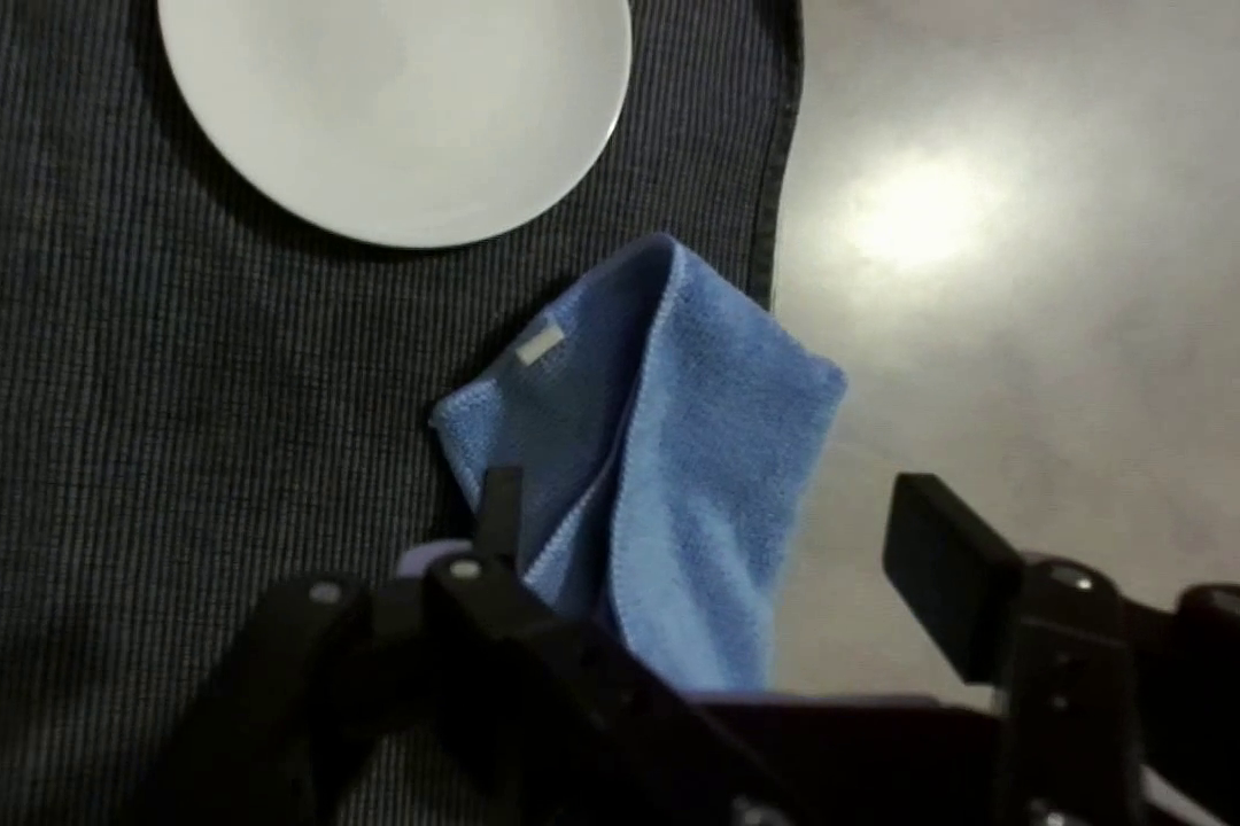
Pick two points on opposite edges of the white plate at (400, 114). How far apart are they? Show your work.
Physical span: about 13.2 cm
Edge pixels: (199, 124), (615, 124)
Span in the image = 615 - 199 = 416 px
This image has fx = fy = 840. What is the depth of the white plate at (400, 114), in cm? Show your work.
Distance from the camera = focal length * physical span / span in the image = 840 * 13.2 / 416 = 26.7 cm
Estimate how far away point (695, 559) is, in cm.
28.4
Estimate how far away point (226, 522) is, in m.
0.26
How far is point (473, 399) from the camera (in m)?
0.28
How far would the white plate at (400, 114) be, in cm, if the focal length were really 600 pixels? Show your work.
Distance from the camera = focal length * physical span / span in the image = 600 * 13.2 / 416 = 19.0 cm
